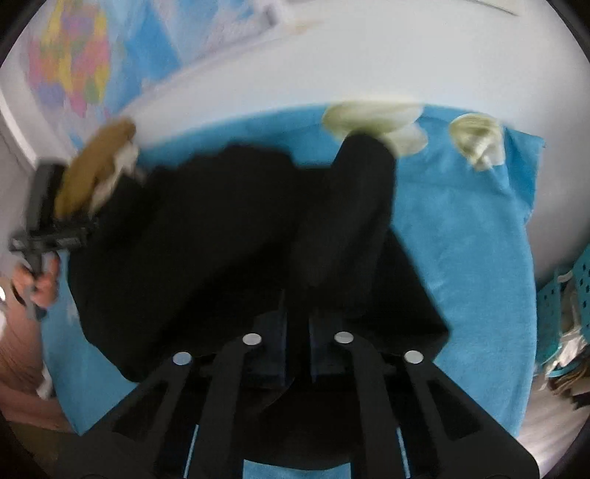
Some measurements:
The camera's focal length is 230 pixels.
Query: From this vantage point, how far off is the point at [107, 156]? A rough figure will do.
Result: The point at [107, 156] sits about 283 mm away.
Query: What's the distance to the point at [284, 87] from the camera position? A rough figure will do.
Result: Close to 235 mm.
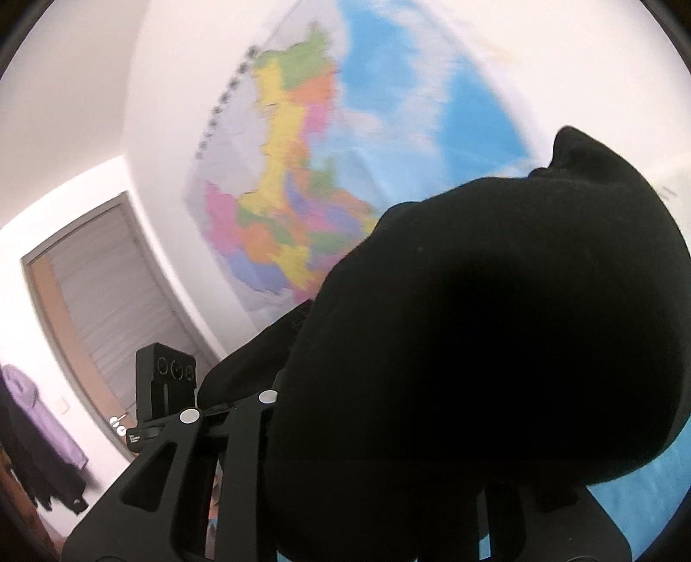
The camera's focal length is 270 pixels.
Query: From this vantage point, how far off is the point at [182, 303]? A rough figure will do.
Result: The point at [182, 303] sits about 1355 mm away.
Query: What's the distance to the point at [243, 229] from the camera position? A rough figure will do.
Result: Close to 619 mm.
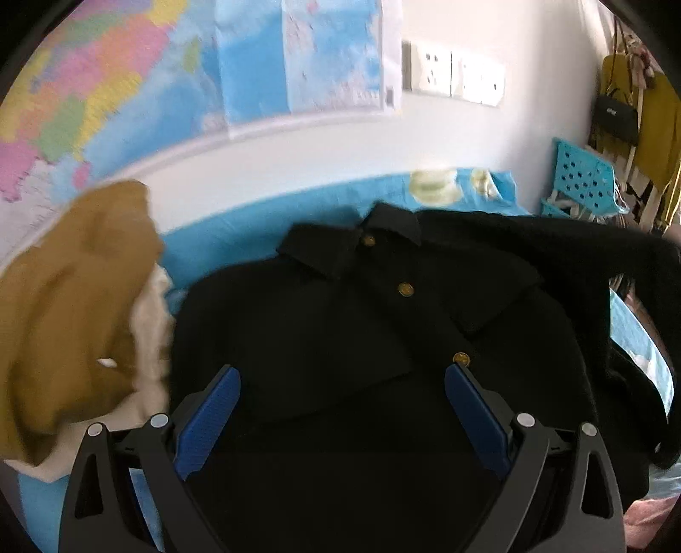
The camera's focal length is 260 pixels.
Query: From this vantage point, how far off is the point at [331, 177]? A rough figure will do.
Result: The point at [331, 177] sits about 357 mm away.
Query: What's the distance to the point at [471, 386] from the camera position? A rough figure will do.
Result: Close to 88 mm.
